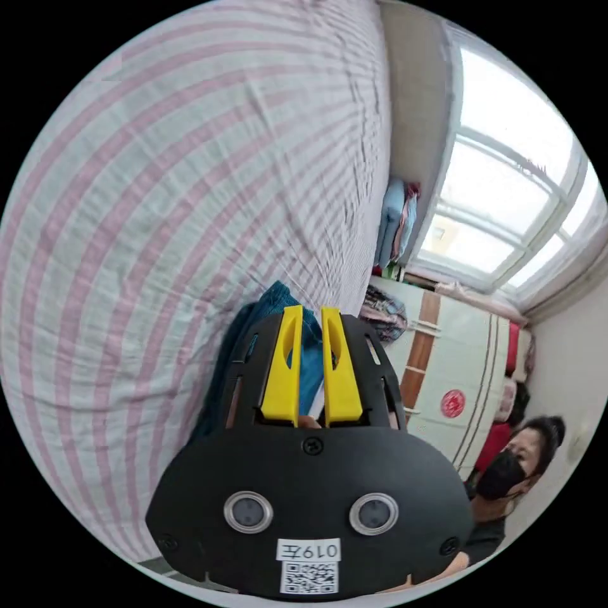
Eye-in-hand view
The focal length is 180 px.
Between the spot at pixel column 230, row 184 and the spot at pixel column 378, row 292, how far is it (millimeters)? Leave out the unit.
2066
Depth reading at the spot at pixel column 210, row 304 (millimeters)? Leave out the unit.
172
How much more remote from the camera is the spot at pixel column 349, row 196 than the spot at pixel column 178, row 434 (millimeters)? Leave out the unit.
255
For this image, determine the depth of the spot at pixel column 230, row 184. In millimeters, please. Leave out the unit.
133
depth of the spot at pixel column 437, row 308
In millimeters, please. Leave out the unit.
1955
